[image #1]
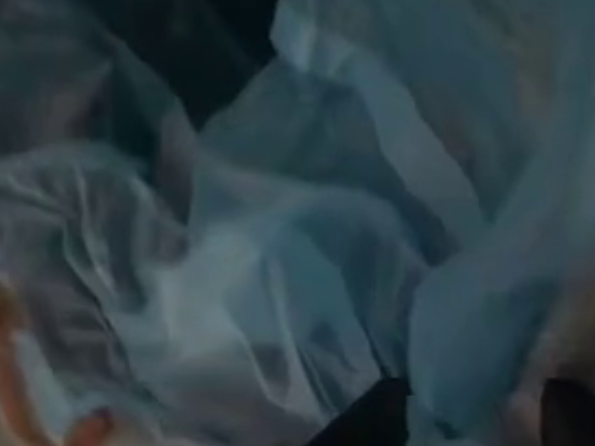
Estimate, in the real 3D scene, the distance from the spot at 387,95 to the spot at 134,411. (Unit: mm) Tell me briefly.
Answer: Straight-line distance, the spot at 387,95 to the spot at 134,411: 86mm.
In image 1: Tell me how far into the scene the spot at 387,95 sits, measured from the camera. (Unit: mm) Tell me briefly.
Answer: From the lens, the spot at 387,95 is about 114mm away.
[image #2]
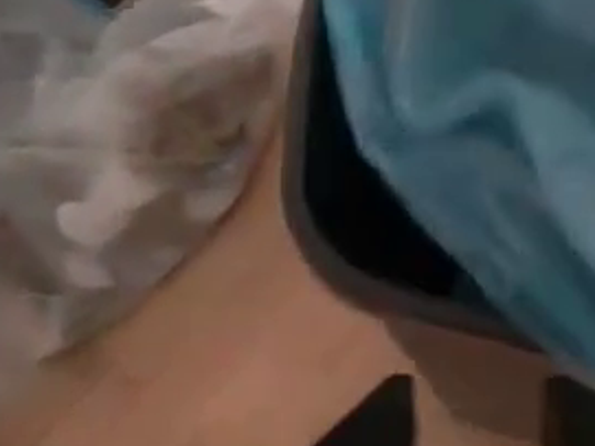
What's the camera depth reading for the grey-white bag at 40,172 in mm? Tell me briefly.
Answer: The grey-white bag at 40,172 sits 419mm from the camera.
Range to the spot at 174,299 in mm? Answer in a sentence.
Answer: By my estimate, the spot at 174,299 is 461mm from the camera.
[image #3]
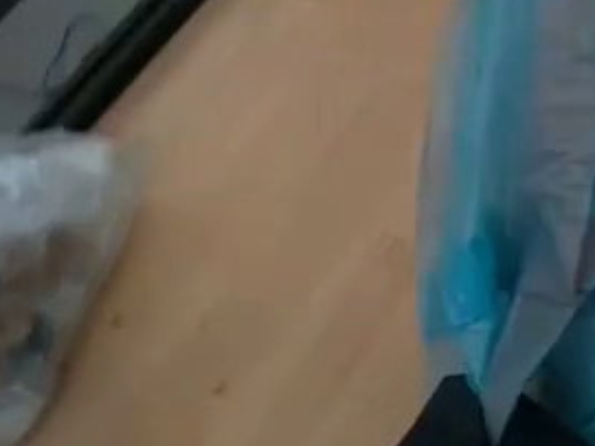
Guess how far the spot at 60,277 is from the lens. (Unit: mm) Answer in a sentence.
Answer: The distance between the lens and the spot at 60,277 is 375mm.
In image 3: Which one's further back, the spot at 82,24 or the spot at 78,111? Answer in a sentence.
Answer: Checking the spot at 82,24 against the spot at 78,111, the farther from the camera turns out to be the spot at 82,24.
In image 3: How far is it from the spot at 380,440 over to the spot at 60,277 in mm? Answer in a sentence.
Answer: The straight-line distance between the spot at 380,440 and the spot at 60,277 is 179mm.
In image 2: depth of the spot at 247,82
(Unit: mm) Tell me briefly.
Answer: The spot at 247,82 sits 452mm from the camera.
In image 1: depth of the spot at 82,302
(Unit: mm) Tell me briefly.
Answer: From the lens, the spot at 82,302 is about 160mm away.
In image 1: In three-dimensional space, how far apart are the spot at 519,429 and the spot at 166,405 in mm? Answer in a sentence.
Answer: Measured in 3D, the distance from the spot at 519,429 to the spot at 166,405 is 77mm.
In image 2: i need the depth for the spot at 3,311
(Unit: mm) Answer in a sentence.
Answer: From where the picture was taken, the spot at 3,311 is about 433mm away.
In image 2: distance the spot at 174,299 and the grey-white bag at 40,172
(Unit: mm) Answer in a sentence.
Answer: The distance of the spot at 174,299 from the grey-white bag at 40,172 is about 106mm.
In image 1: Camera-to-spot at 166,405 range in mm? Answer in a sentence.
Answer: By my estimate, the spot at 166,405 is 149mm from the camera.
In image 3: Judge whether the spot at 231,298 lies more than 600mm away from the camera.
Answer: No.
